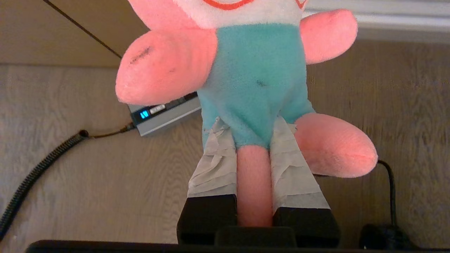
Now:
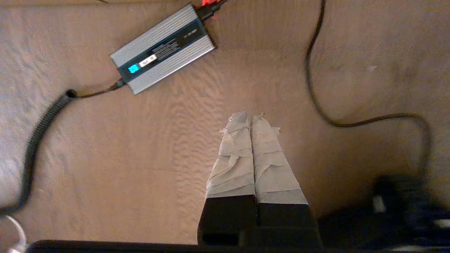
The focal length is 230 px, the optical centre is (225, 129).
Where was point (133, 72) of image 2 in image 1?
[143, 117]
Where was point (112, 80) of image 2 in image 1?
[122, 125]
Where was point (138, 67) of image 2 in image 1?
[148, 114]
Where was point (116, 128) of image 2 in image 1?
[114, 170]
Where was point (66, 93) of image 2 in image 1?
[79, 133]
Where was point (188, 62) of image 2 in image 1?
[191, 112]
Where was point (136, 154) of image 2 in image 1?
[128, 197]
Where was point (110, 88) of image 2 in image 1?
[119, 131]
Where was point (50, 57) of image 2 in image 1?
[73, 105]
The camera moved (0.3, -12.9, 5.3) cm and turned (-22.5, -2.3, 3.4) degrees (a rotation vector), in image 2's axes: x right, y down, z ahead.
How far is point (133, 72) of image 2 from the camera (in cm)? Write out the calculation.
In image 1: (143, 117)
Lens distortion: small
Corrected for the turn = (143, 117) rotated by (22.5, 2.3, -3.4) degrees = (142, 26)
Disparity in y = 26 - 72 = -46 px
Pixels from centre = 26 - 129 = -103 px
Depth = (focal length × move down - pixels from centre × move ahead) / disparity = (230 × (-12.9) - (-103) × 5.3) / (-46) = (-2967 - (-545.9)) / (-46) = -2421.1 / (-46) = 52.6 cm
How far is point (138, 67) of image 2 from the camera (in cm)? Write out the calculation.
In image 1: (148, 114)
Lens distortion: small
Corrected for the turn = (148, 114) rotated by (22.5, 2.3, -3.4) degrees = (147, 22)
Disparity in y = 22 - 67 = -45 px
Pixels from centre = 22 - 129 = -107 px
Depth = (focal length × move down - pixels from centre × move ahead) / disparity = (230 × (-12.9) - (-107) × 5.3) / (-45) = (-2967 - (-567.1)) / (-45) = -2399.9 / (-45) = 53.3 cm
